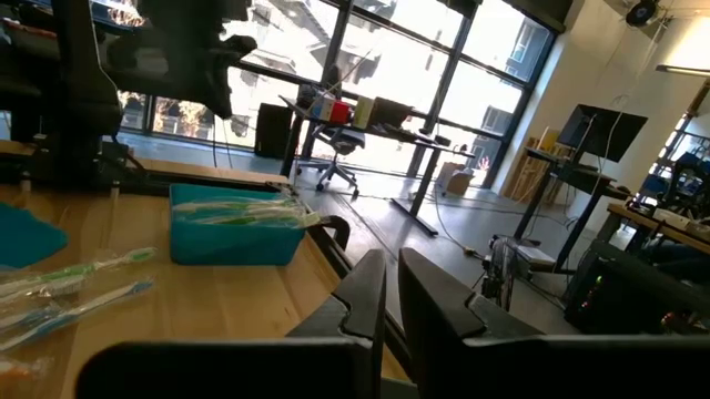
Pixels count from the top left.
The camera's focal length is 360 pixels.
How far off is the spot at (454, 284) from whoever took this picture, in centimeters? 7.9 cm
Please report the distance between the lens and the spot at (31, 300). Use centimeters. 34.0 cm
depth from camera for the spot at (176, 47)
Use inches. 15.2 in
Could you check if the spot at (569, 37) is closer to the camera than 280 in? Yes
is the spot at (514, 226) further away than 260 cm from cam Yes
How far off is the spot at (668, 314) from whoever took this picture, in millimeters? 2075 mm
